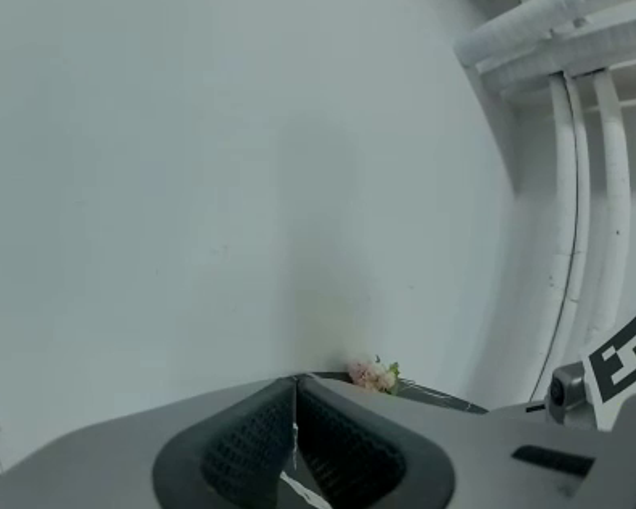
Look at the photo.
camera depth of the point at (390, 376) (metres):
0.626
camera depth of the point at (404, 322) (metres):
0.840
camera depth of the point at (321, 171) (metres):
0.648
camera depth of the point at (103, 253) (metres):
0.435
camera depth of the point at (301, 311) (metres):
0.658
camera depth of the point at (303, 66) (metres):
0.600
